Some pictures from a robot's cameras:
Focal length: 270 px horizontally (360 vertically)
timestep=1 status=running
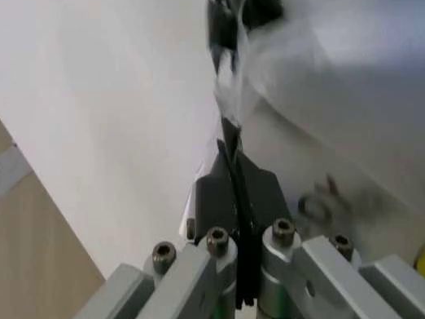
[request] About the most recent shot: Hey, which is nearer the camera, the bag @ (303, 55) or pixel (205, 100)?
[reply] bag @ (303, 55)
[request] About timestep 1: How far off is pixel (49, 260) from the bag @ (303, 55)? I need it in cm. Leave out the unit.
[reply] 187
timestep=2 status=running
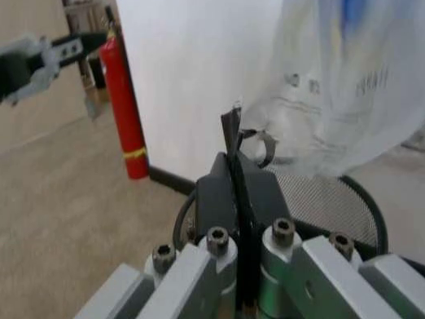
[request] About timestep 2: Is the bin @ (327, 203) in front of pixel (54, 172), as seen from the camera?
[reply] Yes
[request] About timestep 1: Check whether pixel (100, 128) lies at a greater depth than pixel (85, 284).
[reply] No
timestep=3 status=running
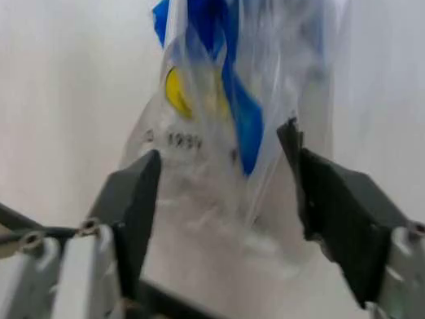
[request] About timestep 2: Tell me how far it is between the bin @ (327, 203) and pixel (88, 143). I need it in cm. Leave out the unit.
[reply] 140
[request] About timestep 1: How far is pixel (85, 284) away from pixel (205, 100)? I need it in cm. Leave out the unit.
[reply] 187
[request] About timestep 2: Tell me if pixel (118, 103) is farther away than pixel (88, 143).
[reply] No
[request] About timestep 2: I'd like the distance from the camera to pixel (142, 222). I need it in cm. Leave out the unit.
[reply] 85
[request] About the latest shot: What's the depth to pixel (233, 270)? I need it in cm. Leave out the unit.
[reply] 45
